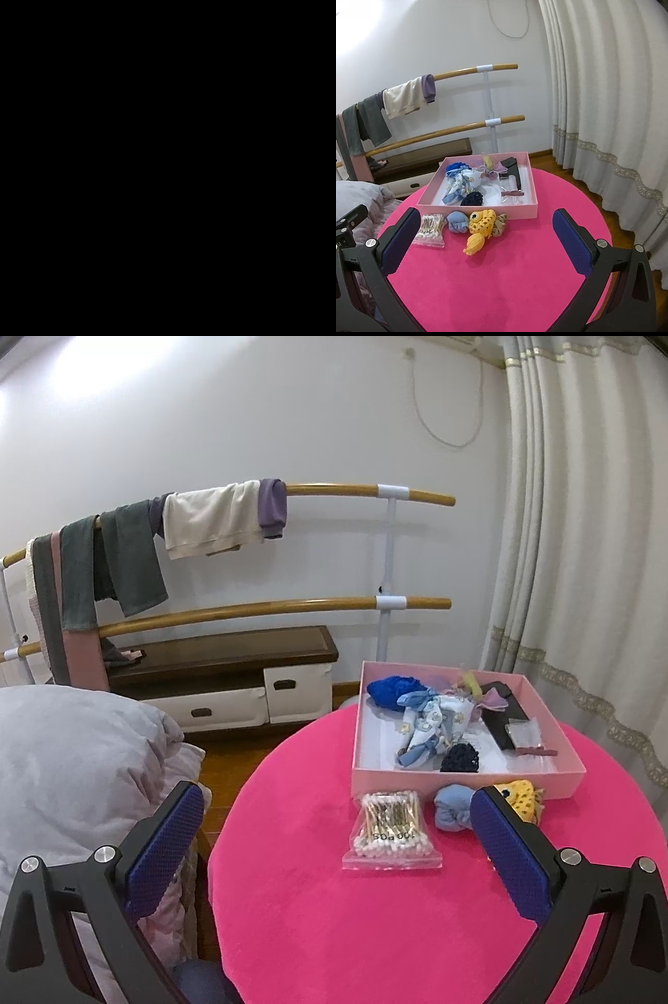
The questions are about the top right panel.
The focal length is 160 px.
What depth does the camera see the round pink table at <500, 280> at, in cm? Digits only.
22.6
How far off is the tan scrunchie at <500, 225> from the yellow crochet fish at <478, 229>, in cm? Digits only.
4.6
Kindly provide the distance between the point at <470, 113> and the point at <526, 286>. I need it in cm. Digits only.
154.1
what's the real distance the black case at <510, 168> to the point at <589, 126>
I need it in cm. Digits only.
104.7
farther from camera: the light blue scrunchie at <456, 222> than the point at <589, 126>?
no
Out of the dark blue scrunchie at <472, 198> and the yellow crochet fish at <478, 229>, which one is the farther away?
dark blue scrunchie
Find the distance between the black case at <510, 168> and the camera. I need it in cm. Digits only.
47.6
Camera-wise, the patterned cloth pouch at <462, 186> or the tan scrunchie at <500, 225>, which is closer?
tan scrunchie
